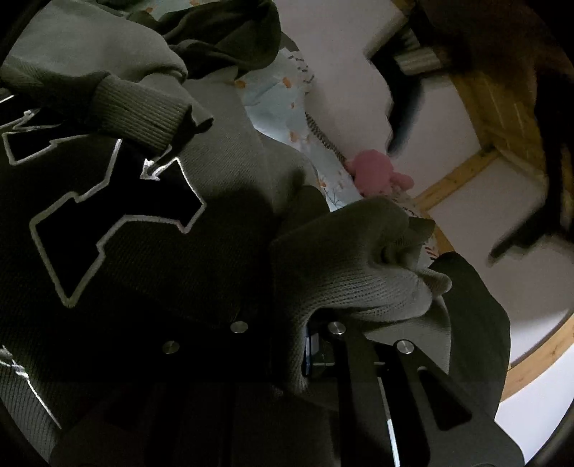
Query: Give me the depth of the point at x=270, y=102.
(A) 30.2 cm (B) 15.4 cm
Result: A
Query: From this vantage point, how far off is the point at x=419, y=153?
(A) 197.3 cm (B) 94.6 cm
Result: B
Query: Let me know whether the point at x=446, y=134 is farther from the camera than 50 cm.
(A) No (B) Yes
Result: B
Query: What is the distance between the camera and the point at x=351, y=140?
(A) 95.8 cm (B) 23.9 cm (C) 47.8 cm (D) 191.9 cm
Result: A
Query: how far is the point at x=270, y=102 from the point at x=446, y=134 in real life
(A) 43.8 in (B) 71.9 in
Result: A
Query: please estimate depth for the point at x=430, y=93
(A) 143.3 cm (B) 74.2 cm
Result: B
